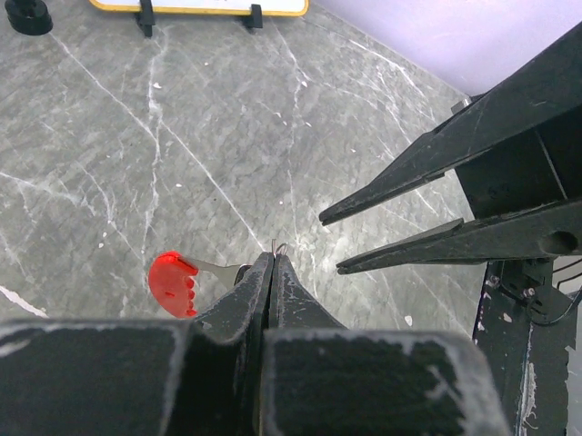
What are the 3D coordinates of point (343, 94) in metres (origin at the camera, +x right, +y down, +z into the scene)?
(0.076, -0.179, 0.507)

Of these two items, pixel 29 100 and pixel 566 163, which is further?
pixel 29 100

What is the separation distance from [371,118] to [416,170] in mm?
392

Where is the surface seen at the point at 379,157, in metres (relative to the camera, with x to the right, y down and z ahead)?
(0.117, -0.082, 0.466)

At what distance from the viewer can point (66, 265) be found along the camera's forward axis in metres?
0.30

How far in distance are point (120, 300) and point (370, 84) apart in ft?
1.47

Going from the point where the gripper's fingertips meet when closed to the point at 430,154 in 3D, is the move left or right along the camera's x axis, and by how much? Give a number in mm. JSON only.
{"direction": "right", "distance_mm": 51}

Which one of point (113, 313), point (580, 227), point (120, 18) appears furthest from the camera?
point (120, 18)

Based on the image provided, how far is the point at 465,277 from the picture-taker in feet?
1.35

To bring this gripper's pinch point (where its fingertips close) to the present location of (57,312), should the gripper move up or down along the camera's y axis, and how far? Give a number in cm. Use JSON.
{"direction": "down", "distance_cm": 5.4}

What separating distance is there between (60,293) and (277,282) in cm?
25.8

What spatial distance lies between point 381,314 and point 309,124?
0.817 feet

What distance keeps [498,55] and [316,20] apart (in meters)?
0.31

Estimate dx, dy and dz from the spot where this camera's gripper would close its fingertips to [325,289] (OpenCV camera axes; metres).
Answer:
(0.034, 0.050, 0.206)

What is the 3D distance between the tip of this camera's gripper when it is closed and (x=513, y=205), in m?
0.10

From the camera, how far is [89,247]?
1.017 feet

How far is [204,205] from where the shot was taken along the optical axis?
0.36 m

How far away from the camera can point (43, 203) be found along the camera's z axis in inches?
12.45

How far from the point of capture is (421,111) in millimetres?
543

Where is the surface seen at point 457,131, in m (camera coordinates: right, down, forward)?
(0.060, -0.032, 0.126)

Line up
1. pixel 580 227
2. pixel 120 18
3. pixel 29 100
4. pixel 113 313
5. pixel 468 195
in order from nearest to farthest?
1. pixel 580 227
2. pixel 468 195
3. pixel 113 313
4. pixel 29 100
5. pixel 120 18

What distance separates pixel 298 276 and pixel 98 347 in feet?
1.06

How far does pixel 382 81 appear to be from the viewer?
21.62 inches

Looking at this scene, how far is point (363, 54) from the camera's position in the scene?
570 millimetres

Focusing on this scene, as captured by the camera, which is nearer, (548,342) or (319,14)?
(548,342)

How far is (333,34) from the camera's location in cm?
57.4

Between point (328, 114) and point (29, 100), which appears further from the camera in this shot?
point (328, 114)
